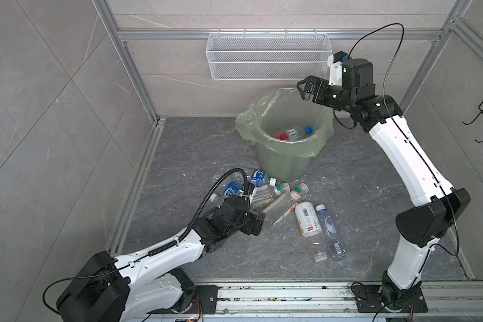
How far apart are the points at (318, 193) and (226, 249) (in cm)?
39.2
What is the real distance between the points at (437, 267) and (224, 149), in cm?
86.9
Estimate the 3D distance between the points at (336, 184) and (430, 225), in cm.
53.9
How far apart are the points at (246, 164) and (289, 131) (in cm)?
24.3
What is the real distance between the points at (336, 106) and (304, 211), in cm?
38.7
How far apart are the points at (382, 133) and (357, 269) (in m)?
0.514
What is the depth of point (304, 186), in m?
0.951
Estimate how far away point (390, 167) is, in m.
1.057
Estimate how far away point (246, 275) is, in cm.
79.5
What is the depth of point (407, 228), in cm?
52.1
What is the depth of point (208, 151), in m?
1.102
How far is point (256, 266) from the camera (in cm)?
81.5
